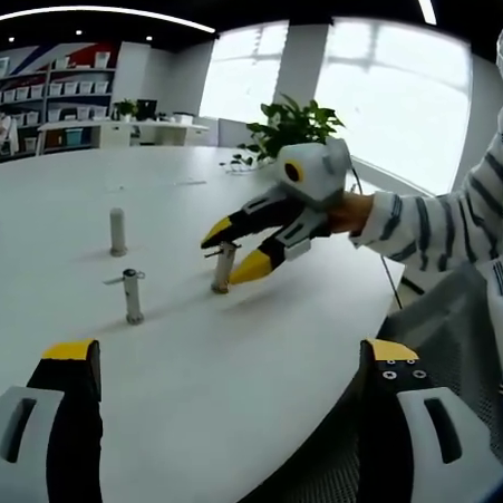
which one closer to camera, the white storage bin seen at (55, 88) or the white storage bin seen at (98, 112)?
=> Pretty sure it's the white storage bin seen at (55, 88).
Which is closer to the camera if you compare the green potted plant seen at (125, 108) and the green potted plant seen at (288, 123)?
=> The green potted plant seen at (288, 123), I think.
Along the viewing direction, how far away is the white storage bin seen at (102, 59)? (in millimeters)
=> Maybe 3296 millimeters.
